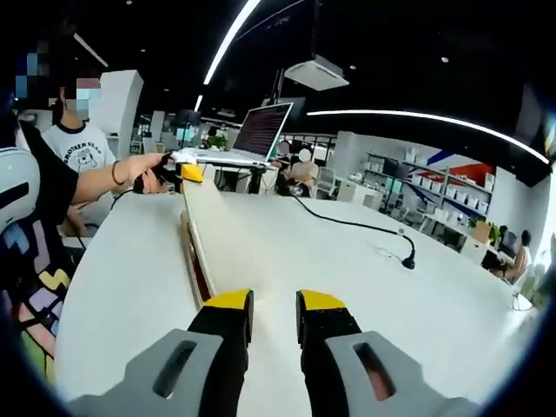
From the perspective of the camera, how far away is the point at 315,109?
4530mm

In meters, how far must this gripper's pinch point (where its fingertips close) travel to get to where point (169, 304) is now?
0.130

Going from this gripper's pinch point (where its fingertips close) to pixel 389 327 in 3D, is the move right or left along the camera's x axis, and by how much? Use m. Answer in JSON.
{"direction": "right", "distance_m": 0.136}

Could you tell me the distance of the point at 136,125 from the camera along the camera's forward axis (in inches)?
147.61

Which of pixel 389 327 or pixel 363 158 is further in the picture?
pixel 363 158

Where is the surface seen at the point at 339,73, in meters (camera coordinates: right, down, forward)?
(1.062, -2.257, 2.329)

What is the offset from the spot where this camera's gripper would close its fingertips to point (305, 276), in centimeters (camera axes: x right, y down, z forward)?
(3.3, 4.6, 13.0)

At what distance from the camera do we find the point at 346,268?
0.303 metres

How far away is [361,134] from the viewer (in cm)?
497.7

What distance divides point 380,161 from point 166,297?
18.126 feet

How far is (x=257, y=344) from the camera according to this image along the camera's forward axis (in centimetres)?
13.4

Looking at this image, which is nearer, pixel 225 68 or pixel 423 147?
pixel 225 68

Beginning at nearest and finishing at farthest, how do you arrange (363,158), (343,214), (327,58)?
(343,214) → (327,58) → (363,158)

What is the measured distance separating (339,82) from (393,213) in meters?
2.977

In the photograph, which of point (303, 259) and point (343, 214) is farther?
point (343, 214)

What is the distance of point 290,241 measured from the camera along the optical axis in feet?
1.192

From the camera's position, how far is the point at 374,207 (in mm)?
3522

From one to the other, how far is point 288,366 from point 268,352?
0.023m

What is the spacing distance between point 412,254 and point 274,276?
0.331 metres

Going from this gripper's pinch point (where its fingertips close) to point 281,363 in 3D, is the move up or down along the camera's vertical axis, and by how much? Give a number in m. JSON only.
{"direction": "down", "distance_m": 0.079}

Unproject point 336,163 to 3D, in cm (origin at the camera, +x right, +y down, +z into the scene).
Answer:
(188.0, -137.9, 535.1)

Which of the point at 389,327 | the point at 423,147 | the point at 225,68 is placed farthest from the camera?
the point at 423,147

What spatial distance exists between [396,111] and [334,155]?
8.812 feet

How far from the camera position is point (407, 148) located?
392.5 cm

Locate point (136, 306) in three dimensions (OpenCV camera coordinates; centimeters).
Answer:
(-14.0, 9.9, 12.6)

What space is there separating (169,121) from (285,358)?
5.566 meters

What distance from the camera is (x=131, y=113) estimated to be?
3297 millimetres
